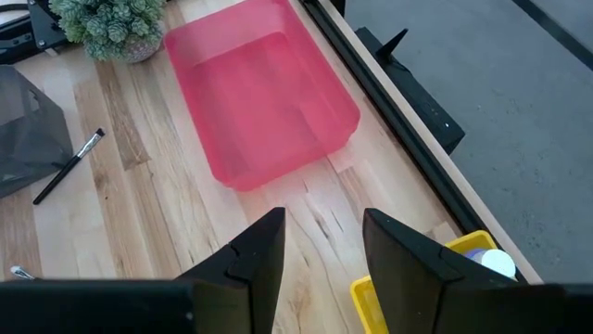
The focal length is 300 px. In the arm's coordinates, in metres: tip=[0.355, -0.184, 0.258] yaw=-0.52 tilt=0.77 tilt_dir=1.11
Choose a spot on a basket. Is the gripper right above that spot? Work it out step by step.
Basket: pixel (468, 243)
Where the gripper would land: (321, 275)
Error right in the image ≈ 0.151 m
Error up in the image ≈ 0.026 m
Image right, in the arm's axes = (cos(yaw), sin(yaw)) = (cos(-0.52), sin(-0.52)) = (0.868, -0.497)
Image up, in the arm's axes = (-sin(yaw), cos(yaw)) = (0.497, 0.868)
Move = error right × image right + error up × image up = 0.151 × (0.868, -0.497) + 0.026 × (0.497, 0.868) = (0.144, -0.052) m
New position = tip + move = (0.355, -0.184) + (0.144, -0.052) = (0.499, -0.236) m
Length of the move = √(0.144² + (-0.052)²) = 0.153 m
Lined up (within 0.02 m)? 0.153 ≥ 0.02, so no
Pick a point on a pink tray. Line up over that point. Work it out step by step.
Pink tray: pixel (259, 102)
Where the gripper would land: (321, 275)
Error right in the image ≈ -0.084 m
Error up in the image ≈ 0.245 m
Image right, in the arm's axes = (cos(yaw), sin(yaw)) = (cos(-0.52), sin(-0.52)) = (0.868, -0.497)
Image up, in the arm's axes = (-sin(yaw), cos(yaw)) = (0.497, 0.868)
Move = error right × image right + error up × image up = -0.084 × (0.868, -0.497) + 0.245 × (0.497, 0.868) = (0.049, 0.254) m
New position = tip + move = (0.355, -0.184) + (0.049, 0.254) = (0.404, 0.070) m
Length of the move = √(0.049² + 0.254²) = 0.259 m
Lined up already (within 0.02 m)? 0.259 ≥ 0.02, so no
